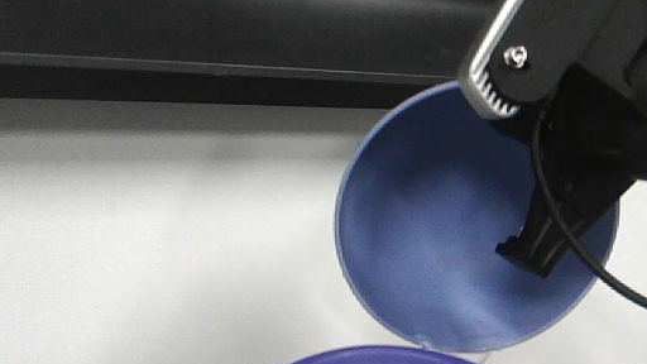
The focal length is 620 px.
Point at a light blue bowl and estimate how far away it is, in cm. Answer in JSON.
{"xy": [436, 190], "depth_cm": 34.3}
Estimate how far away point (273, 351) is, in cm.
51.8
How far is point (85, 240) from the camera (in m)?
0.43
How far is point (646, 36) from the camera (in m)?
0.20
